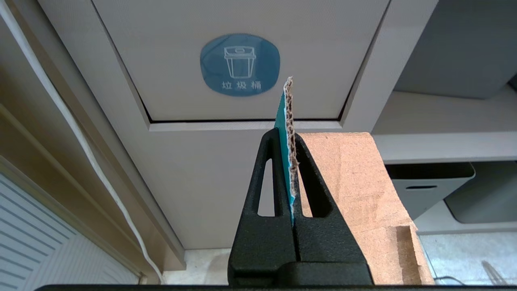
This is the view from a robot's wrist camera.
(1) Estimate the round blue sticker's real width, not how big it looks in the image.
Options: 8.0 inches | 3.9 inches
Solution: 3.9 inches
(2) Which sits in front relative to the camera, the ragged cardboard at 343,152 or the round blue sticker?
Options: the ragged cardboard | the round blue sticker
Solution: the ragged cardboard
